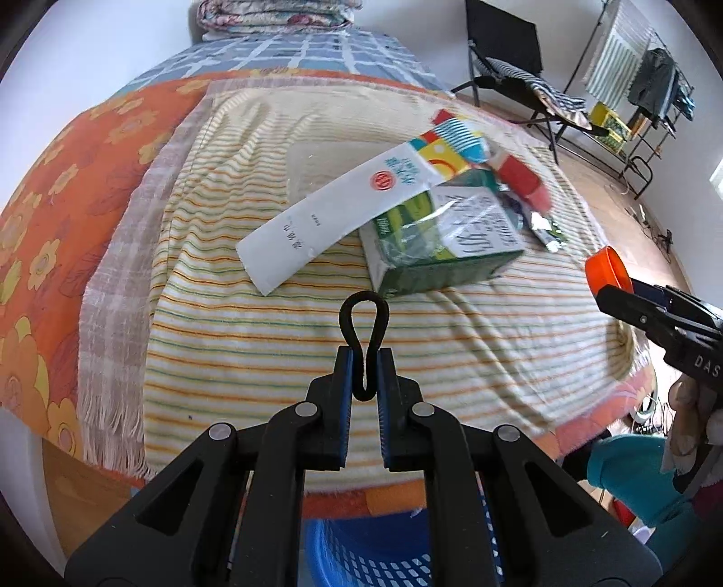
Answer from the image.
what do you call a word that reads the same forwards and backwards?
It's called a palindrome.

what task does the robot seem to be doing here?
handling a black loop on a table

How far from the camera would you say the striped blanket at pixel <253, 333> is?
Close to 16 cm.

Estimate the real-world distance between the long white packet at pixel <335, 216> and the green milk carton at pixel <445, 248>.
That's roughly 7 cm.

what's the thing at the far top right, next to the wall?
a rack with clothes hanging on it

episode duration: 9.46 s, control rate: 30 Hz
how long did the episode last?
The episode lasted 9.46 s.

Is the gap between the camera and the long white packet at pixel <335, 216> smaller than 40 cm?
yes

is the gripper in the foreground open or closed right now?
It looks nearly closed, with only a narrow gap between the fingers.

